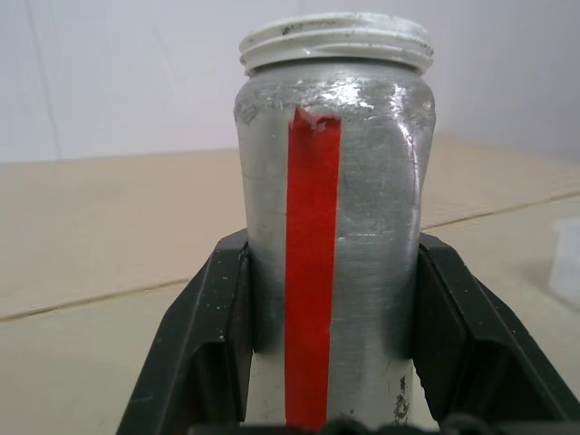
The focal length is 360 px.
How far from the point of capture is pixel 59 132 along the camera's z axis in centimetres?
48.9

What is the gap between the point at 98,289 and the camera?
21.6cm

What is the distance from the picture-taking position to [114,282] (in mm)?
223

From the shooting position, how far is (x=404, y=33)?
0.211ft

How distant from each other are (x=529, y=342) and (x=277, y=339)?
0.048 m

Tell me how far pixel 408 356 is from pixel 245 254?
4.3 cm

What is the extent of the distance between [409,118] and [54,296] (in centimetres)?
22.4

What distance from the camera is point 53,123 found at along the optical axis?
483 mm

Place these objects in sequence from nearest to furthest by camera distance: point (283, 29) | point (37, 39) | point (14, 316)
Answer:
point (283, 29)
point (14, 316)
point (37, 39)

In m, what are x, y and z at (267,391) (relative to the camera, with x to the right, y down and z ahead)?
(-0.005, 0.040, 0.082)

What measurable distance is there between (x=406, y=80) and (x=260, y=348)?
0.211 feet

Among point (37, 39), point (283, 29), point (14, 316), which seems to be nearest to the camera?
point (283, 29)

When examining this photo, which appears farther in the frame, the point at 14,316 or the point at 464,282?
the point at 14,316

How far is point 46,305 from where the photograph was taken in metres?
0.200

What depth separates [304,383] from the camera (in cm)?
7.3

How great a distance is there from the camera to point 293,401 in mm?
74

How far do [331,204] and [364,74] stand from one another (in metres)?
0.024

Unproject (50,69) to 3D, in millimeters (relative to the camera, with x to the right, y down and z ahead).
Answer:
(-315, -198, 461)

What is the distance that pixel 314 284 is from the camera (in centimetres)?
6.7

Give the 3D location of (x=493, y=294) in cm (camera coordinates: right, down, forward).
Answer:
(3.9, 1.4, 6.7)

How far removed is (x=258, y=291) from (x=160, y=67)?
536 millimetres

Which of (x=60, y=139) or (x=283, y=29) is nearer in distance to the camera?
(x=283, y=29)

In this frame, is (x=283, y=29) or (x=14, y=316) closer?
(x=283, y=29)
